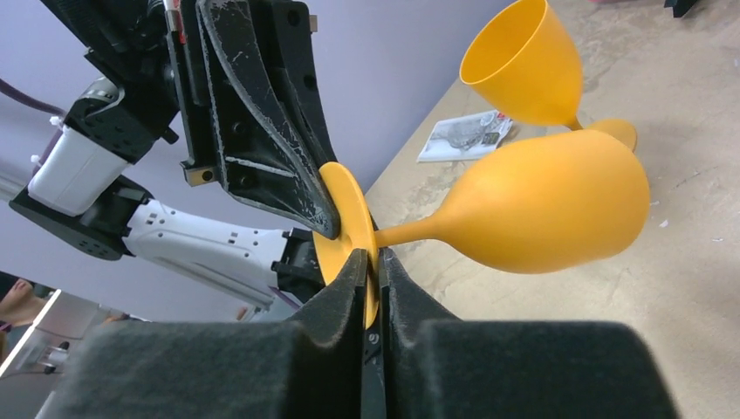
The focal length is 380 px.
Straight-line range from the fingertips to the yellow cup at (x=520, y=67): 214 mm.
